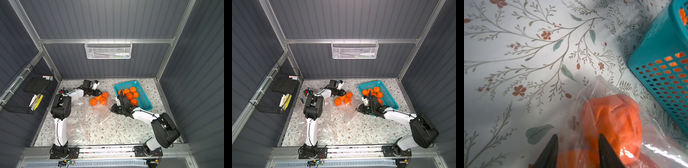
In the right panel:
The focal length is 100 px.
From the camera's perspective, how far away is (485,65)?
122 mm

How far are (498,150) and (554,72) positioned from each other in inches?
4.12

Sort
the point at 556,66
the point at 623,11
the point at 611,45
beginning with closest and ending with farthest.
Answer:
the point at 556,66, the point at 611,45, the point at 623,11

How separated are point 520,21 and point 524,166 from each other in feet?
0.584

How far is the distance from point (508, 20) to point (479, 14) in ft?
0.107

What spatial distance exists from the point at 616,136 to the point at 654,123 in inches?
6.74

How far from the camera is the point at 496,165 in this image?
4.16 inches

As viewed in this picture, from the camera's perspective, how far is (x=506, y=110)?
119 mm

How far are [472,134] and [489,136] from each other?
14 millimetres

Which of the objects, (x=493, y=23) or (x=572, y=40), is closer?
(x=493, y=23)

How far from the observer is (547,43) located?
159mm

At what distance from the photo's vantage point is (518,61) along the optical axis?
0.449ft

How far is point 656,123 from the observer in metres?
0.204

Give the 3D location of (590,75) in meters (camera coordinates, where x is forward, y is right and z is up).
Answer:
(0.175, 0.026, 0.014)

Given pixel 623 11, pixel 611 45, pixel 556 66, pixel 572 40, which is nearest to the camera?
pixel 556 66

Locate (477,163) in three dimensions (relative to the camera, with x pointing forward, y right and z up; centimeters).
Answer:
(10.1, -9.6, -7.2)

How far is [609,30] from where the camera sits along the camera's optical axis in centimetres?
22.1

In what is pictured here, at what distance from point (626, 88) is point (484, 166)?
0.731 ft

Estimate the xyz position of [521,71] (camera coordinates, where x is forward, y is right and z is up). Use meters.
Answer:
(0.136, -0.072, 0.016)

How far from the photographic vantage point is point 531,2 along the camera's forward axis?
166 mm

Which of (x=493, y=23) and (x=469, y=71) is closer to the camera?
(x=469, y=71)

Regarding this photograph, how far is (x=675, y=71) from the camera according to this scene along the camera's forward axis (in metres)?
0.148
